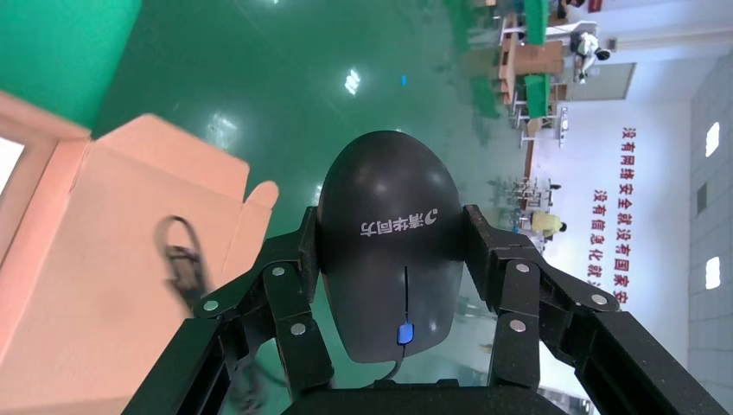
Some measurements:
will need to grip the mouse, how wide is it
5.6 cm

Length of the mouse (longest side)?
9.0 cm

